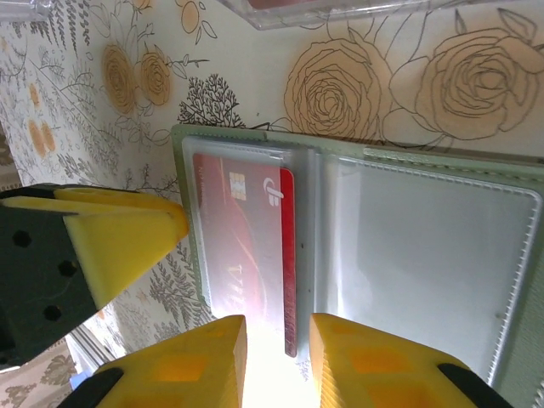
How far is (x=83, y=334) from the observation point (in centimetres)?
49.9

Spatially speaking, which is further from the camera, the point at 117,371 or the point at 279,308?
the point at 279,308

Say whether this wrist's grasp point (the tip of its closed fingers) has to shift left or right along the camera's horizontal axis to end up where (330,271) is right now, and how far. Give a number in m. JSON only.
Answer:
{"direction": "right", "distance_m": 0.019}

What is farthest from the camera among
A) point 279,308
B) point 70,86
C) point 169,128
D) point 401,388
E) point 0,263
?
point 70,86

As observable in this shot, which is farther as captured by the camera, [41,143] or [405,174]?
[41,143]

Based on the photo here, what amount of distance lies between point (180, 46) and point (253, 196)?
80 mm

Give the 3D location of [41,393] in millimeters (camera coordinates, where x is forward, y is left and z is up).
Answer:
(601, 427, -346)

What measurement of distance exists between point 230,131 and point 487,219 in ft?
0.331

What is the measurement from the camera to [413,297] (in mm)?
103

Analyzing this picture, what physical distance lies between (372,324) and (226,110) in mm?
103

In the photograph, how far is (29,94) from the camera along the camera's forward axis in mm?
317

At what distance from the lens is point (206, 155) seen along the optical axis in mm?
140

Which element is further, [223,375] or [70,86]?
[70,86]

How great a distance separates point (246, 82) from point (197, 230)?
0.079 m

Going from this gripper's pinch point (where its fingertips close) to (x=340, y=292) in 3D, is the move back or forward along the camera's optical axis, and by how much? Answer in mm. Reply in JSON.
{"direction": "forward", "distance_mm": 29}

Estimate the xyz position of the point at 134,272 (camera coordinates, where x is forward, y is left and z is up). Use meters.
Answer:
(0.127, 0.054, -0.026)

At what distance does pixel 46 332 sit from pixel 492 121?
0.509ft

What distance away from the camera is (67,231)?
11.2cm

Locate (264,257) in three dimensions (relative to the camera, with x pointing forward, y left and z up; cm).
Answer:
(13.6, 0.4, -2.2)

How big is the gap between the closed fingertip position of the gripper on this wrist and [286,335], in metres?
0.055

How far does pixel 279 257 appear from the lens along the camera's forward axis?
0.427ft

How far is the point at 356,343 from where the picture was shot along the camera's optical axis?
7.2 cm

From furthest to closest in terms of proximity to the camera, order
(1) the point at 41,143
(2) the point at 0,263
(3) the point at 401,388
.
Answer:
(1) the point at 41,143
(2) the point at 0,263
(3) the point at 401,388

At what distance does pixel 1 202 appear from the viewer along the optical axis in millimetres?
116

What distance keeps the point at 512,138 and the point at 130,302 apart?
31.6cm

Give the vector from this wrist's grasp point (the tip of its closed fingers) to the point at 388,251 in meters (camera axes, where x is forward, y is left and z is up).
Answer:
(0.011, -0.034, 0.021)

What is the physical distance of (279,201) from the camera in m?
0.121
